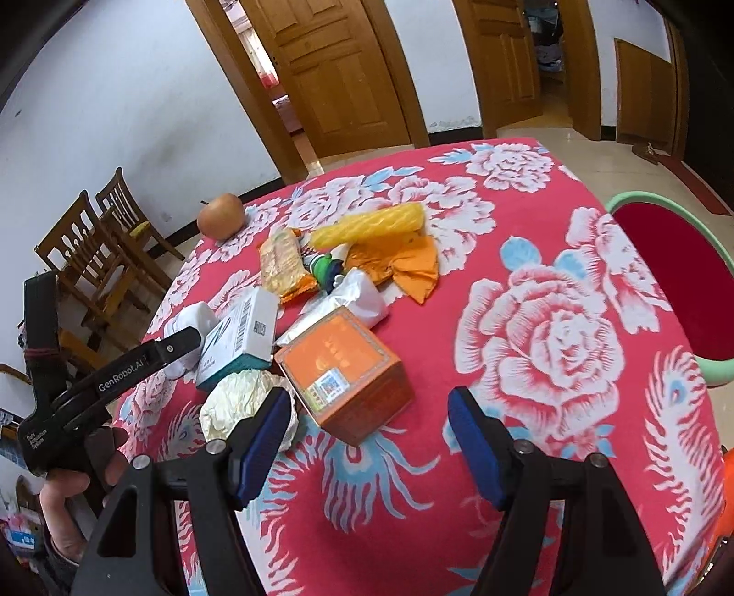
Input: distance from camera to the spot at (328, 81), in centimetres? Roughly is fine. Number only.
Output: 138
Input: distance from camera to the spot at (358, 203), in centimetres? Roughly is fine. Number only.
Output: 29
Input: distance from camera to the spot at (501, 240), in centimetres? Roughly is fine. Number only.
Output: 20
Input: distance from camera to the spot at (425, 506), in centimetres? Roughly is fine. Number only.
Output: 11
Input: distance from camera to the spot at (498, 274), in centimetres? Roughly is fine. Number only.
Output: 18
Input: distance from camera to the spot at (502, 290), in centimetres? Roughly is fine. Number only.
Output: 17
